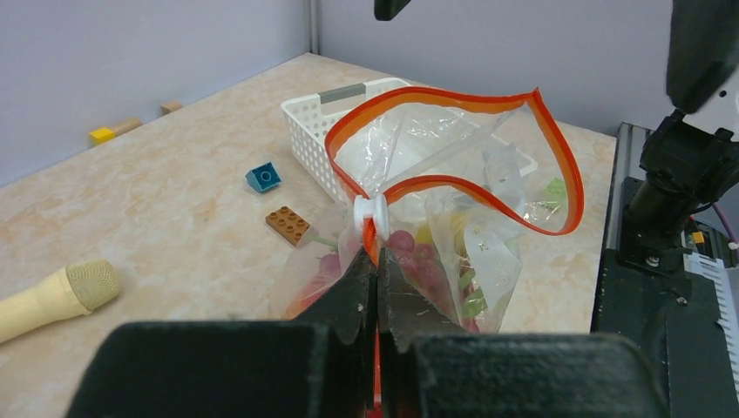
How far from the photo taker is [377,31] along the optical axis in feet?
2.854

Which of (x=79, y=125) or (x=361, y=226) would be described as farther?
(x=79, y=125)

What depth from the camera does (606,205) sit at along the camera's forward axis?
0.535m

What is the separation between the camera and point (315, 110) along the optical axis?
0.560m

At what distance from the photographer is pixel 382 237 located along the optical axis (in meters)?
0.126

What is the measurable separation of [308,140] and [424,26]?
0.486m

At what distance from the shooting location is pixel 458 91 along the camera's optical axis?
84.8 centimetres

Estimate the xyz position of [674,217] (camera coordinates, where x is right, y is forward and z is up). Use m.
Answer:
(0.365, 0.454, -0.010)

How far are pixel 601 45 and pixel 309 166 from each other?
57.1cm

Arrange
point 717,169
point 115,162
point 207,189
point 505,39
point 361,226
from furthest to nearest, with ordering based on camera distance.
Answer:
point 505,39
point 115,162
point 207,189
point 717,169
point 361,226

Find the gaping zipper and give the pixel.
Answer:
[563, 163]

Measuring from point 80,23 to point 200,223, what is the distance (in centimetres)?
35.1

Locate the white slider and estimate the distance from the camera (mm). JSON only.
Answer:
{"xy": [370, 212], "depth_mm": 125}

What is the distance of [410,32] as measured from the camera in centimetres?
83.2

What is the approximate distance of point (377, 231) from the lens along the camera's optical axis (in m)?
0.125

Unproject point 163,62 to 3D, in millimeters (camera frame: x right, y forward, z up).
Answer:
(-370, 651, 257)

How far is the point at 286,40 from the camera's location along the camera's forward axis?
34.92 inches

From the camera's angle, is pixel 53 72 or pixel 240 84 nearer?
pixel 53 72

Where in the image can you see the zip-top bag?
[487, 261]

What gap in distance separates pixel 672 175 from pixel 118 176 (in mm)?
700
